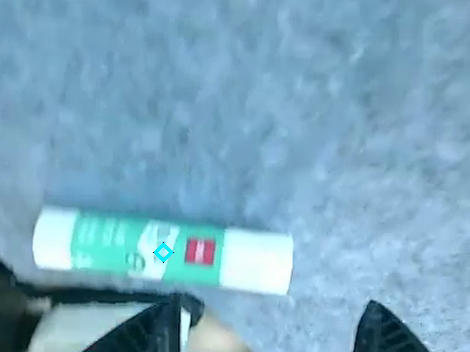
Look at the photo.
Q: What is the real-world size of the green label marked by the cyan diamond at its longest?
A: 49 mm
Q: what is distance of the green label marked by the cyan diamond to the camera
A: 160 mm
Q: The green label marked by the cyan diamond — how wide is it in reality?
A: 18 mm
